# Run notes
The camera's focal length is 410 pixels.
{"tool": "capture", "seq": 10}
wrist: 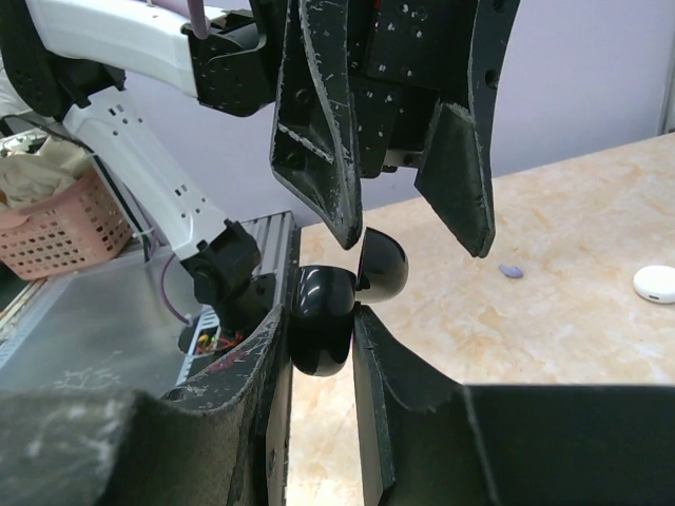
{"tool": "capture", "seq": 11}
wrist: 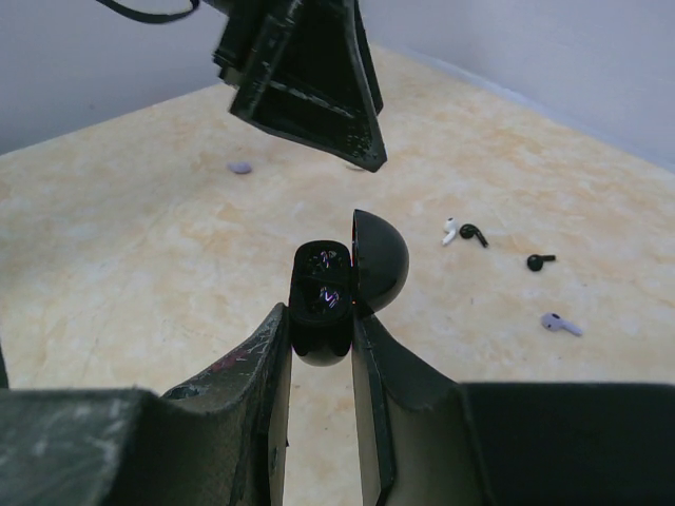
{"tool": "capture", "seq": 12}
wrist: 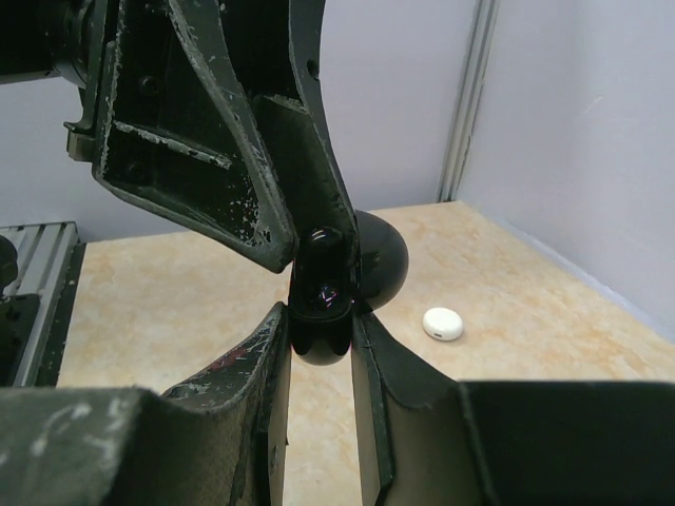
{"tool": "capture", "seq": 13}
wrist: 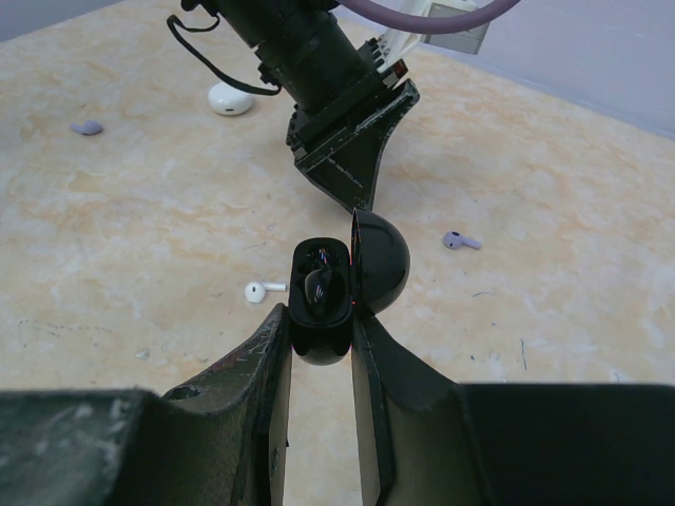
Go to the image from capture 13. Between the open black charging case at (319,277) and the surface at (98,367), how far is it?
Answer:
23.1 centimetres
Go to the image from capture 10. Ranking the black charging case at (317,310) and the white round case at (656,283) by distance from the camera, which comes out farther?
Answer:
The white round case
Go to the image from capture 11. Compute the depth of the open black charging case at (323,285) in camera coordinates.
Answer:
13.6 centimetres
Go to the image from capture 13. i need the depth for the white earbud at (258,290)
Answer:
31.3 centimetres
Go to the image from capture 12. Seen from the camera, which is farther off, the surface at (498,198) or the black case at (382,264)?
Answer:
The surface at (498,198)
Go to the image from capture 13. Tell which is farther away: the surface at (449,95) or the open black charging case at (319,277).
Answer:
The surface at (449,95)
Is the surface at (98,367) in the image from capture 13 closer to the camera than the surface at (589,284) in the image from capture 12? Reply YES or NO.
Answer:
YES
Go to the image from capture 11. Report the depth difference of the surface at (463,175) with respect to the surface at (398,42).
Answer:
-28.3 centimetres
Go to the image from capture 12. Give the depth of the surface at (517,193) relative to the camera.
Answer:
76.2 centimetres
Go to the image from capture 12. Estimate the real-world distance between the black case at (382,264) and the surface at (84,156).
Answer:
11.2 centimetres
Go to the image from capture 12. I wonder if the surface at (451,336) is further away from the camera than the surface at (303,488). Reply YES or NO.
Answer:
YES
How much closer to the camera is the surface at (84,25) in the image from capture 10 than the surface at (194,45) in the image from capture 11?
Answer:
37.0 centimetres
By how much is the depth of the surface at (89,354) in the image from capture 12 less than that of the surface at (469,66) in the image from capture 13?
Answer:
11.9 centimetres
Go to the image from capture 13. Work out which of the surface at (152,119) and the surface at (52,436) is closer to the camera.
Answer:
The surface at (52,436)
